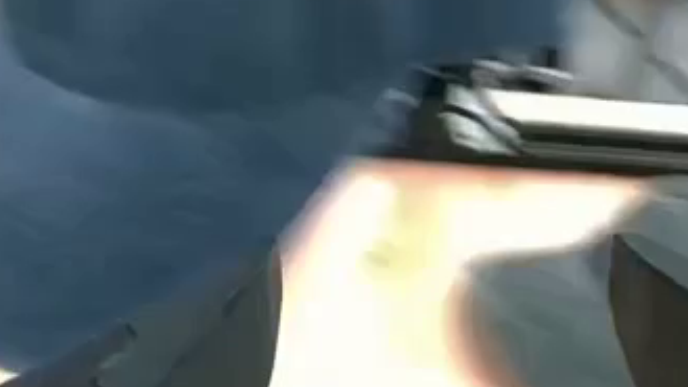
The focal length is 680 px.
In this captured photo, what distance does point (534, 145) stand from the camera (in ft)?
2.16

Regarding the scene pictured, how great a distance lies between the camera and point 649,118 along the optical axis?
72.8 centimetres

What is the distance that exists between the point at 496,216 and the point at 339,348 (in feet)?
0.68

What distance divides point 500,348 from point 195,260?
0.924 feet

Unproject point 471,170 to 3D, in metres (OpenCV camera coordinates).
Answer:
(0.123, -0.023, 0.641)

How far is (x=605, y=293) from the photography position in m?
0.43

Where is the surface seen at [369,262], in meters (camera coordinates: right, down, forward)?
(0.020, 0.052, 0.517)

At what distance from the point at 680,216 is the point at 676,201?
0.02 m

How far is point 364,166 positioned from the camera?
0.64 metres

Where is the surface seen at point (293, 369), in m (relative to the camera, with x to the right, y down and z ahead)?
(-0.030, 0.108, 0.424)

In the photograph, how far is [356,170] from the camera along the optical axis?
63.0 centimetres

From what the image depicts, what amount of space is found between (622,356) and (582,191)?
23.8cm

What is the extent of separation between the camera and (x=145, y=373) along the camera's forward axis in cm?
6.5

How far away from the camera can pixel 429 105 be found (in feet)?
2.18

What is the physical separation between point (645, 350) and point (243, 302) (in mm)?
55

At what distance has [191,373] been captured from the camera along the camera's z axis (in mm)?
70

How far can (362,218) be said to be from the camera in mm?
564

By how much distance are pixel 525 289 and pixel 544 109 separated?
34.4cm
